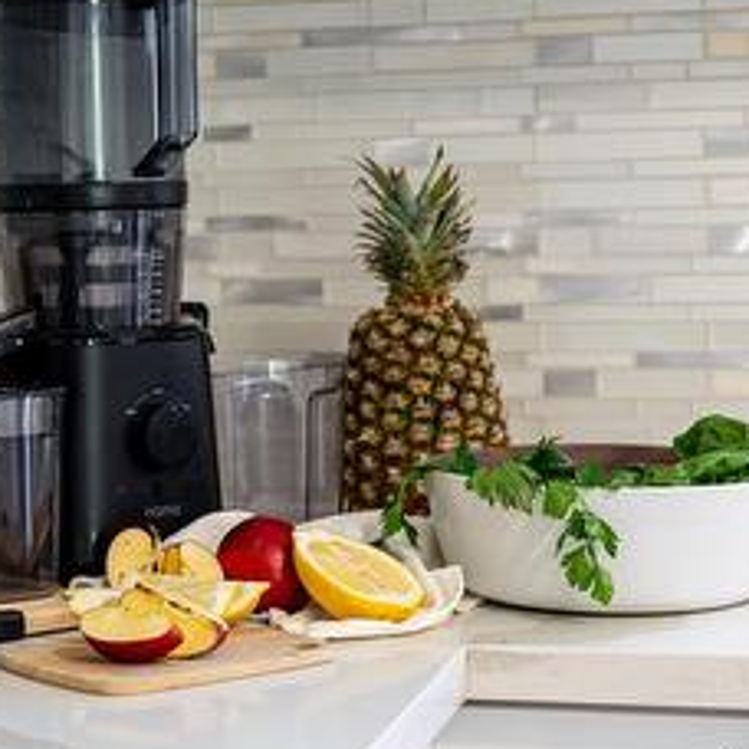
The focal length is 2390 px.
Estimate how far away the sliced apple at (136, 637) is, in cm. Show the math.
Endpoints: (80, 628), (181, 638)
Real span ≈ 7.7 cm
Span in the image = sqrt((181 - 80)^2 + (638 - 628)^2) = 101 px
Distance = focal length * real span / span in the image = 2390 * 7.7 / 101 = 182.2 cm
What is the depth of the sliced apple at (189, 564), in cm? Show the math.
Endpoints: (156, 561), (222, 570)
Real span ≈ 5.5 cm
Span in the image = sqrt((222 - 156)^2 + (570 - 561)^2) = 67 px
Distance = focal length * real span / span in the image = 2390 * 5.5 / 67 = 196.2 cm
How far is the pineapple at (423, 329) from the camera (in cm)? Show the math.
Endpoints: (366, 156), (387, 506)
Real span ≈ 33.9 cm
Span in the image = sqrt((387 - 366)^2 + (506 - 156)^2) = 351 px
Distance = focal length * real span / span in the image = 2390 * 33.9 / 351 = 230.8 cm
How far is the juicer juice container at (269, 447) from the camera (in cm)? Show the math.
Endpoints: (295, 355), (295, 521)
Real span ≈ 16.9 cm
Span in the image = 521 - 355 = 166 px
Distance = focal length * real span / span in the image = 2390 * 16.9 / 166 = 243.3 cm
